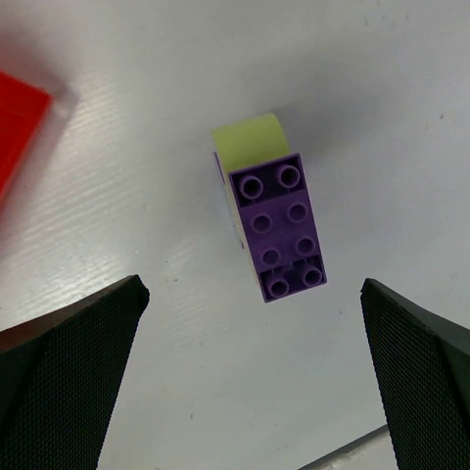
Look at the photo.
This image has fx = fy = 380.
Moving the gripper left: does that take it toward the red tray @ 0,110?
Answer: yes
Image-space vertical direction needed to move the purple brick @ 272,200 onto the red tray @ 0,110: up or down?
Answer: up
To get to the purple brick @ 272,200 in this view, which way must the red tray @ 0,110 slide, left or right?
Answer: right
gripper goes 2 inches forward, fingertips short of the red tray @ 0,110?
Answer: yes
